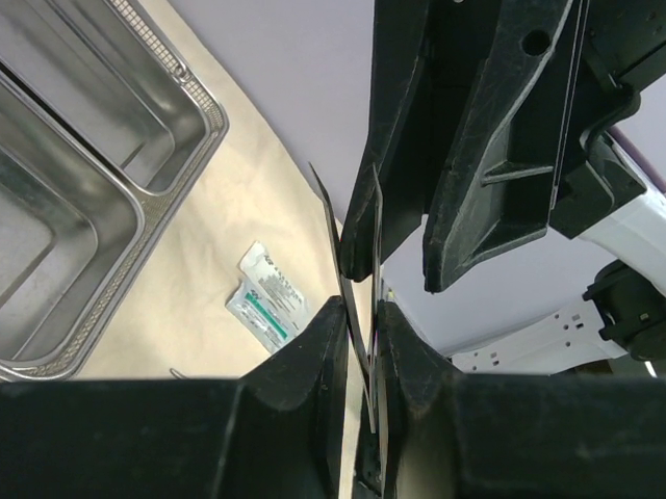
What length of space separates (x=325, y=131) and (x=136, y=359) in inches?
18.74

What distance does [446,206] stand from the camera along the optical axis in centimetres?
11.1

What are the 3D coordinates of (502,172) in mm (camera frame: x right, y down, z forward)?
(53, -24, 136)

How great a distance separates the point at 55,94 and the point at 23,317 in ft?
0.640

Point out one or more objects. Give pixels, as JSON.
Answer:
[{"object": "tweezers", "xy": [335, 237]}]

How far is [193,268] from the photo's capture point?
448 millimetres

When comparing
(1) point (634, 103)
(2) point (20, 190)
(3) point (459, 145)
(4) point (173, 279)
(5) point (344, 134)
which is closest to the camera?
(3) point (459, 145)

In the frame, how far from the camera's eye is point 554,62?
0.477 ft

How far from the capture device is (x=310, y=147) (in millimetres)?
740

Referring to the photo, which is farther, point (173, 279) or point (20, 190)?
point (173, 279)

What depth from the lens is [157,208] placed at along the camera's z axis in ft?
1.183

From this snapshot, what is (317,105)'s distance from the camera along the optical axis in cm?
69.9

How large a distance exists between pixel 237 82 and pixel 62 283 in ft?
1.503

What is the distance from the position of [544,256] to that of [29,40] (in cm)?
79.4

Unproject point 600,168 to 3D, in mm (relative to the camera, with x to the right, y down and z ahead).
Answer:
(155, -47, 247)

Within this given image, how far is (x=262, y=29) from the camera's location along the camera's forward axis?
64.4cm

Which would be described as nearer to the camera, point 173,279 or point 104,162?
point 104,162

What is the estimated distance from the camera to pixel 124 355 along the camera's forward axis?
35.0 centimetres
